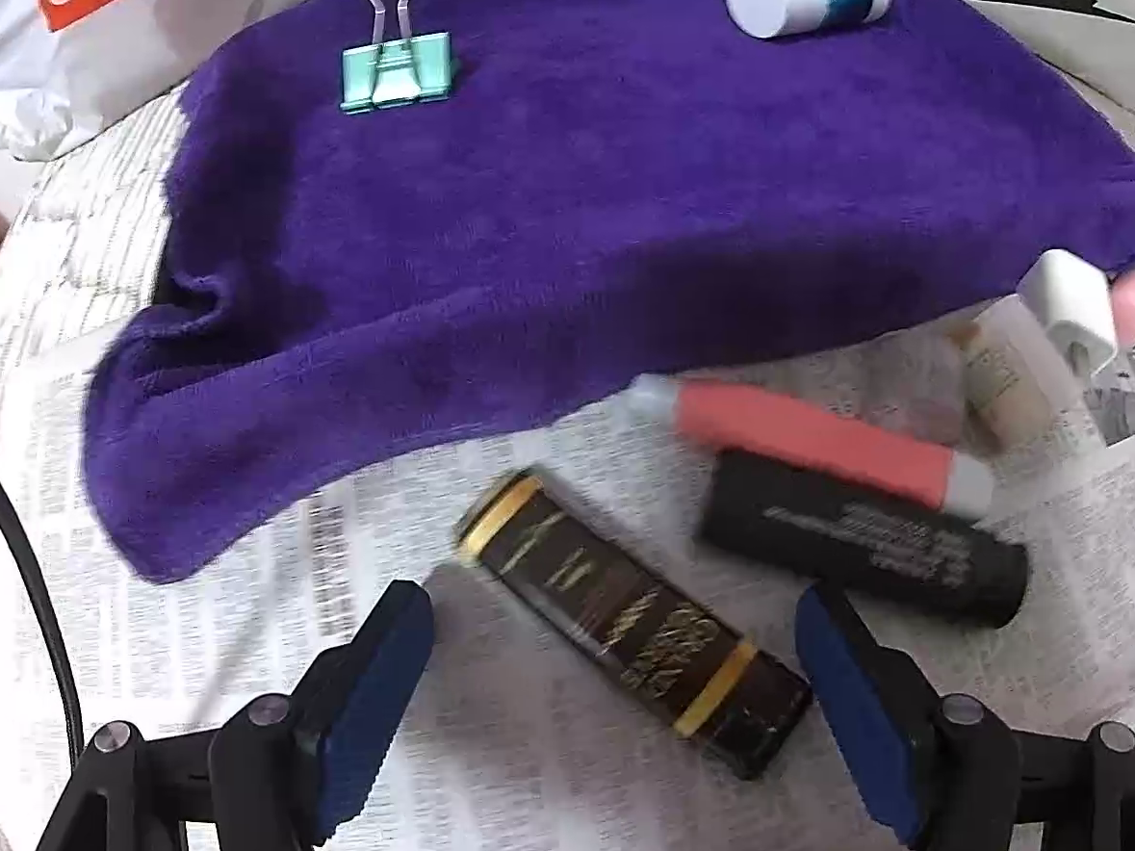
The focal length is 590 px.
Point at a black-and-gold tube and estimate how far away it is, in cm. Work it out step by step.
Location: (636, 618)
Edge pixels: (597, 667), (666, 579)
Span in the image = √((666 - 597)² + (667 - 579)²) = 112 px
Real span ≈ 2.1 cm
Depth = focal length · real span / span in the image = 590 · 2.1 / 112 = 11.1 cm
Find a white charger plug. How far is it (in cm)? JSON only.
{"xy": [1069, 305], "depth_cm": 12.3}
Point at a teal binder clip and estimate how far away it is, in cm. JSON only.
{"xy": [397, 67], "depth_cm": 17.8}
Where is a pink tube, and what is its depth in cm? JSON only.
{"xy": [824, 441], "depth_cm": 12.2}
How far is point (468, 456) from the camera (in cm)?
13.4
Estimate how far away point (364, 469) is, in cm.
13.3
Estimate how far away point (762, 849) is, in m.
0.094
